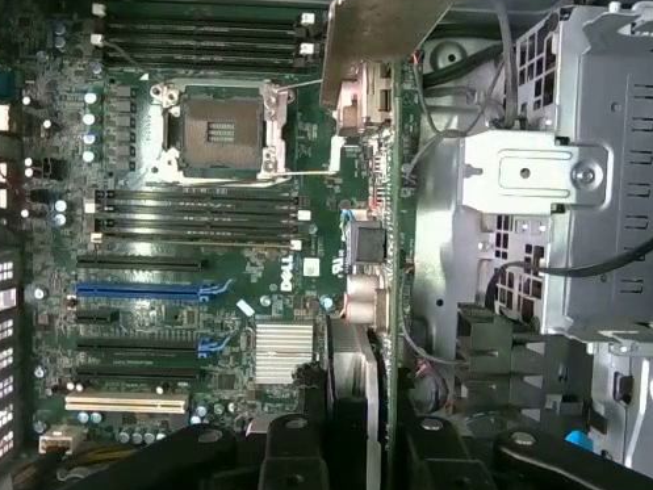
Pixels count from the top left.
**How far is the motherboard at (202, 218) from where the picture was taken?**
37 cm

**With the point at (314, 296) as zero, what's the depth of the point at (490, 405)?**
-7 cm

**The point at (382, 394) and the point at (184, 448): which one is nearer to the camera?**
The point at (184, 448)

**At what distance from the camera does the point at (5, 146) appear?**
35 cm

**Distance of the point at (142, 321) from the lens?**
38 cm

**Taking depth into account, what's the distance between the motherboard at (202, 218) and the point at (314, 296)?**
10 cm

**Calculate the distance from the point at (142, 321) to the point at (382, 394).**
30 cm

